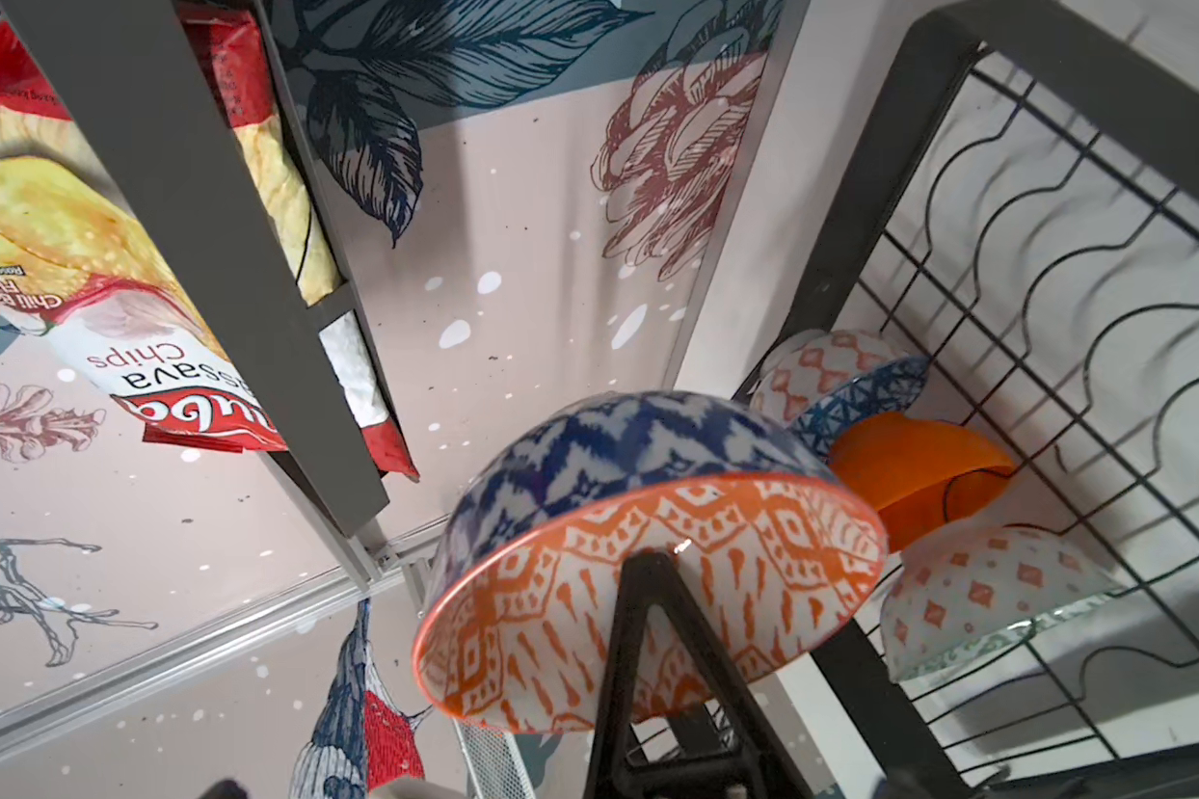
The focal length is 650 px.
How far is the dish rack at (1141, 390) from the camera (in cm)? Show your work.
Physical size ~ 29.6 cm
Edges: (1093, 25), (1195, 795)
Size in pixels = sqrt((1195 - 1093)**2 + (795 - 25)**2) = 777 px
Distance = focal length * physical size / size in pixels = 650 * 29.6 / 777 = 24.8 cm
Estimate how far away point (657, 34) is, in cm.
43.3
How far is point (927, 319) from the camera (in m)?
0.370
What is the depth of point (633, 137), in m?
0.496
